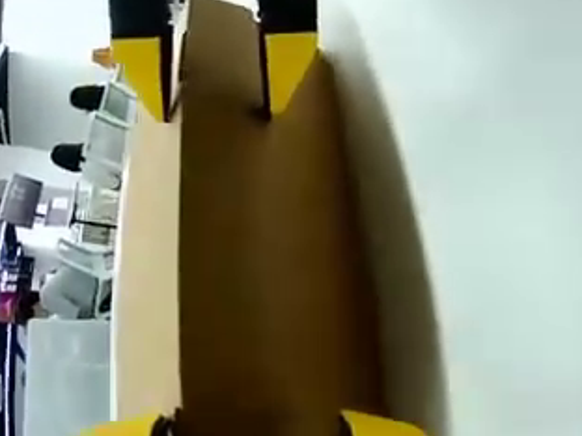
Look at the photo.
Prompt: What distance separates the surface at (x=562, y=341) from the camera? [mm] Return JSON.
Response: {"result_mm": 100}

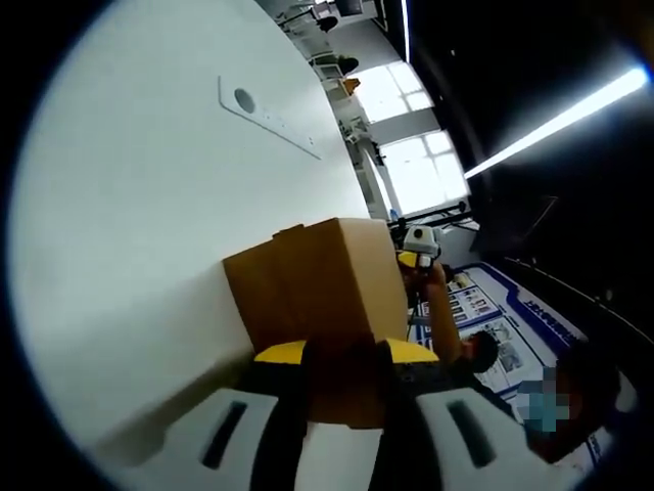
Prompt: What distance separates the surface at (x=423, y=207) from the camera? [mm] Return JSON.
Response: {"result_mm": 4525}

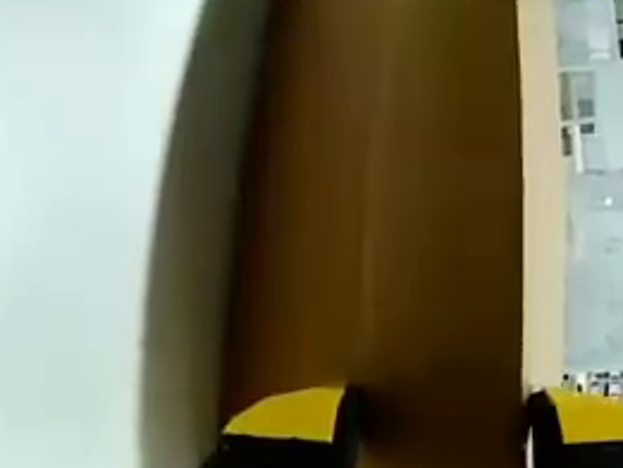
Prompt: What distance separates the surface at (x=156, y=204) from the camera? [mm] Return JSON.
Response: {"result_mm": 143}

